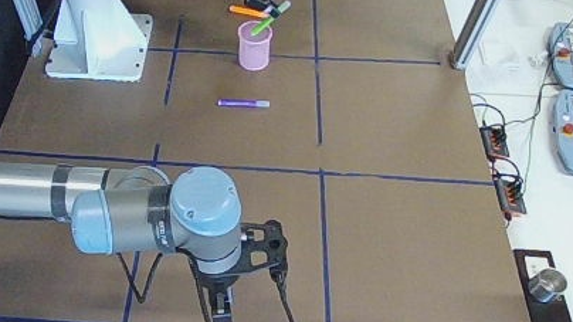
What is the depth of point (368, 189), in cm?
121.2
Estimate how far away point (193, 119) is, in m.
1.338
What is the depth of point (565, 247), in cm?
124.6
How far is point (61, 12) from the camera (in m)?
1.402
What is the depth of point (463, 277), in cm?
108.5
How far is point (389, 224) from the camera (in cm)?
115.6
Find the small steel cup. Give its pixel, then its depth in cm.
(549, 284), 109.5 cm
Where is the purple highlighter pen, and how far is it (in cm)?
(223, 102), 135.7 cm
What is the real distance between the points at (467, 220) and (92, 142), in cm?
89.1
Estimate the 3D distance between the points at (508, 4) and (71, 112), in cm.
148.1
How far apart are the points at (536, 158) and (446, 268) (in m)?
0.534
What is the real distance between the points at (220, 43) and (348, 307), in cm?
83.0
